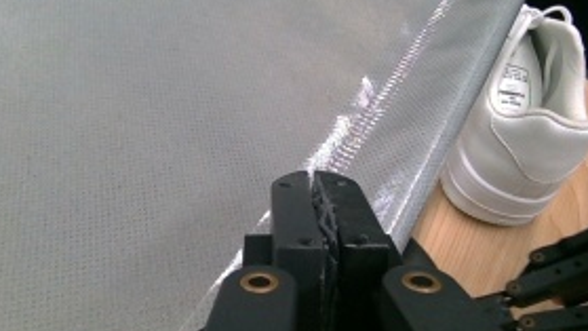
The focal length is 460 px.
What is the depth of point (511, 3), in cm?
17.0
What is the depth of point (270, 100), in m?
0.140
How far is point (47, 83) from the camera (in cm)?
13.2
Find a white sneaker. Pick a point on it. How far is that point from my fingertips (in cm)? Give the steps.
Where the fingertips would meet: pixel (306, 212), depth ≈ 11.2 cm
White sneaker: pixel (527, 138), depth ≈ 29.2 cm
Ahead = object depth - fingertip depth = 29.2 - 11.2 = 18.0 cm
Right of the fingertips ≈ 15.8 cm
Down from the fingertips ≈ -4.5 cm
Straight-line distance = √(ahead² + right² + down²) = √(18.0² + 15.8² + (-4.5)²) = 24.4 cm
